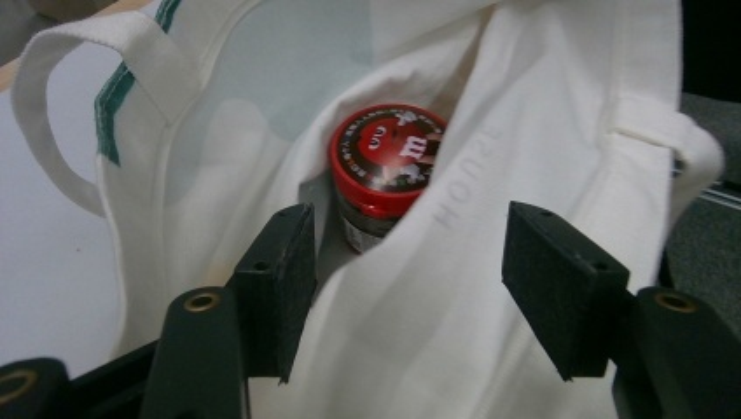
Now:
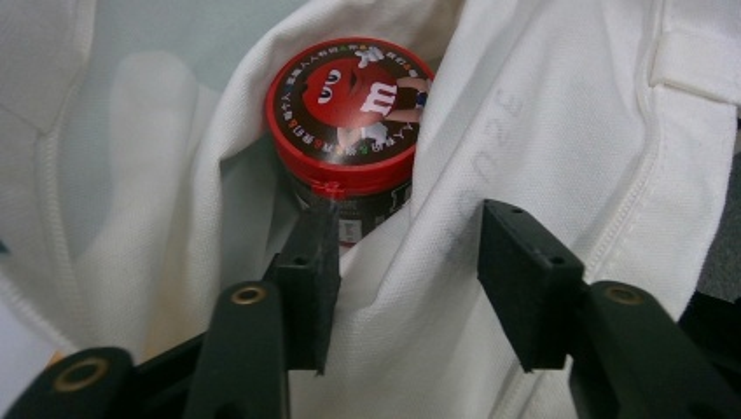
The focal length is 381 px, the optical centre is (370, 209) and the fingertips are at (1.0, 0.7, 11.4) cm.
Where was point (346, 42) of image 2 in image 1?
[389, 107]
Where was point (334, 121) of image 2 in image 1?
[381, 161]
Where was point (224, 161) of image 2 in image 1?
[301, 185]
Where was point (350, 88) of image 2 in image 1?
[392, 139]
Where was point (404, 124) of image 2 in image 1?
[431, 166]
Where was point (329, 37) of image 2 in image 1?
[376, 103]
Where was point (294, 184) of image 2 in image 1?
[344, 209]
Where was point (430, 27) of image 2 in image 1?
[447, 96]
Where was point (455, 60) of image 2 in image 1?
[458, 113]
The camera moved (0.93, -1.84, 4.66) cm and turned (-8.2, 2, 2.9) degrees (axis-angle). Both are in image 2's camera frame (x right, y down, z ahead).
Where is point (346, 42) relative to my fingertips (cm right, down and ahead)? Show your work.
Match in image 1: (389, 107)
Lens distortion: small
With the camera's turn undone = (389, 107) rotated by (8.2, -2, -2.9) degrees = (369, 45)
Disparity in x = 369 - 346 = 23 px
Pixels from centre = 369 - 370 = -1 px
Depth = (focal length · move right - pixels from centre · move ahead) / disparity = (381 · 0.93 - (-1) · 4.66) / 23 = (354.33 - (-4.66)) / 23 = 358.99 / 23 = 15.6 cm
Right of the camera = (x - centre x) · depth / focal length = (346 - 370) · 15.6 / 381 = -1.0 cm
Down from the camera = (y - centre y) · depth / focal length = (42 - 209) · 15.6 / 381 = -6.8 cm
Offset = (right, down, depth) - fingertips = (-1.0, -6.8, 15.6) - (1.0, 0.7, 11.4) = (-2.0, -7.5, 4.2) cm
Would closing now pinch that exact spot? no
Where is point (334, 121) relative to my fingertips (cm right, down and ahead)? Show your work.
Match in image 1: (381, 161)
Lens distortion: small
With the camera's turn undone = (381, 161) rotated by (8.2, -2, -2.9) degrees = (364, 104)
Disparity in x = 364 - 334 = 30 px
Pixels from centre = 364 - 370 = -6 px
Depth = (focal length · move right - pixels from centre · move ahead) / disparity = (381 · 0.93 - (-6) · 4.66) / 30 = (354.33 - (-27.96)) / 30 = 382.29 / 30 = 12.7 cm
Right of the camera = (x - centre x) · depth / focal length = (334 - 370) · 12.7 / 381 = -1.2 cm
Down from the camera = (y - centre y) · depth / focal length = (121 - 209) · 12.7 / 381 = -2.9 cm
Offset = (right, down, depth) - fingertips = (-1.2, -2.9, 12.7) - (1.0, 0.7, 11.4) = (-2.2, -3.6, 1.3) cm
Would closing now pinch that exact spot? no
